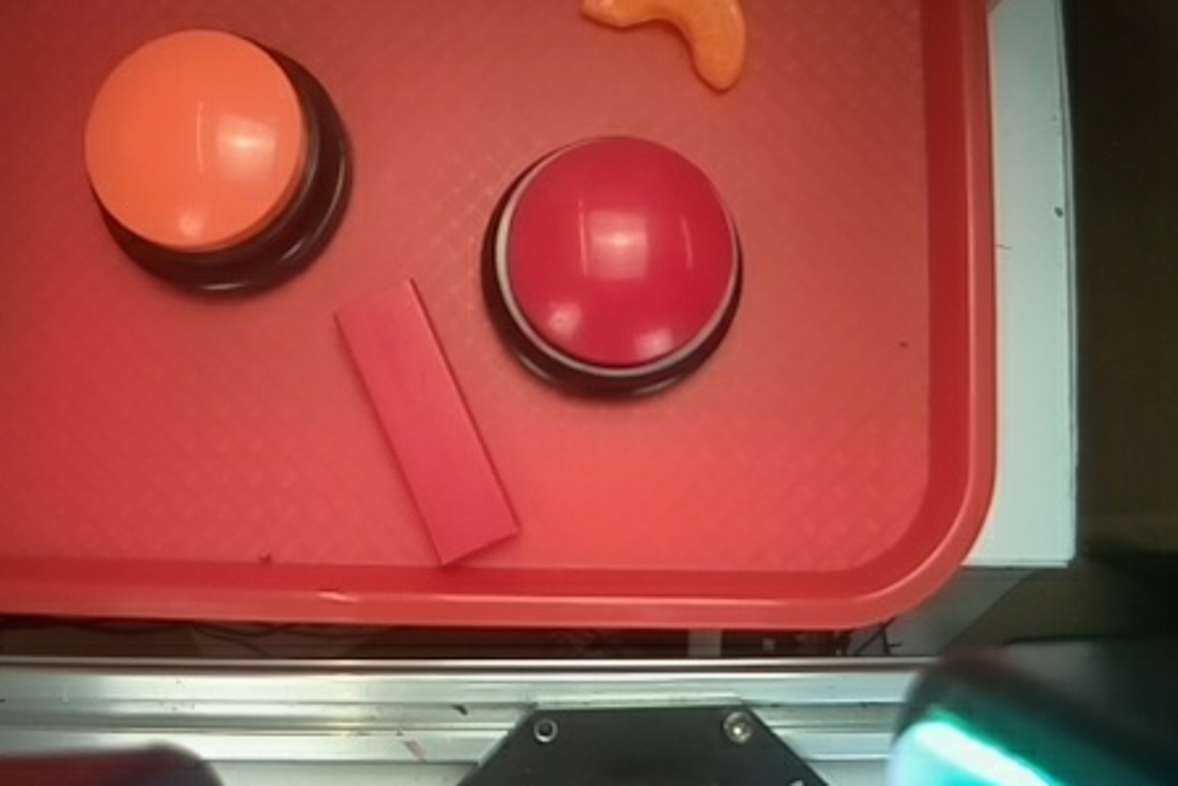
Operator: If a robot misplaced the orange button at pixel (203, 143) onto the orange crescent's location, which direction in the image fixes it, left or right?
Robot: left
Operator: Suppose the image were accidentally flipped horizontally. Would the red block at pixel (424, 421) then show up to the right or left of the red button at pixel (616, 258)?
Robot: right
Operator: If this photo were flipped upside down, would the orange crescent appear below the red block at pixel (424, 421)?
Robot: yes
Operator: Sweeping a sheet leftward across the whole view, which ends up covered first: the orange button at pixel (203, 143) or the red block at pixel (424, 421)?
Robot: the red block
